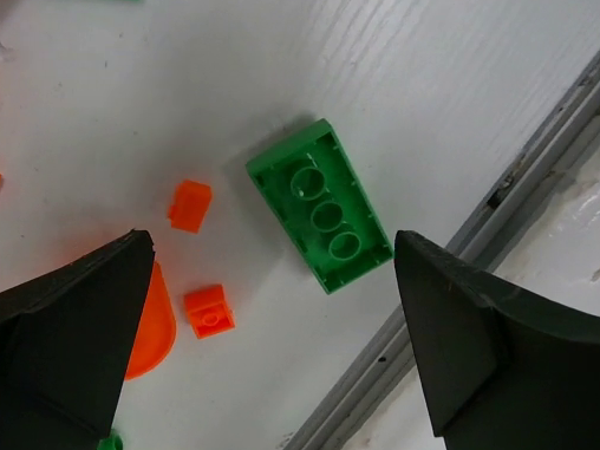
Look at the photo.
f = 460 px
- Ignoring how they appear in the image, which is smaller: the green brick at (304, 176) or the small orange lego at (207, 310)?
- The small orange lego
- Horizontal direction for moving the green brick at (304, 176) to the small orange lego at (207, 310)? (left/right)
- Left
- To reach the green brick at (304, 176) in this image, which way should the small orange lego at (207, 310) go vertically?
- Up
